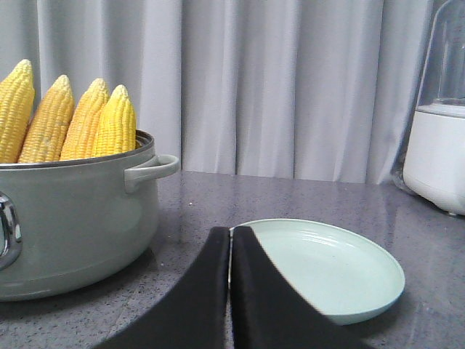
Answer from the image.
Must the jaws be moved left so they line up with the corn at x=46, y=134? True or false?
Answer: True.
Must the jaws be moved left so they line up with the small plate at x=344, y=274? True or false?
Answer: False.
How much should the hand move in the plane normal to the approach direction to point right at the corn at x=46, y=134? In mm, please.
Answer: Left by 219 millimetres, down by 53 millimetres.
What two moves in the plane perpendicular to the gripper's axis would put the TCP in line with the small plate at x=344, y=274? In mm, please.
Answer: Right by 125 millimetres, down by 184 millimetres.
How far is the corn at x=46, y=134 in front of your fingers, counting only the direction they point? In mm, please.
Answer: 322 millimetres.
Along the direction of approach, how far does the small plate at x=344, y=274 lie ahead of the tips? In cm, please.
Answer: 22.5 centimetres.
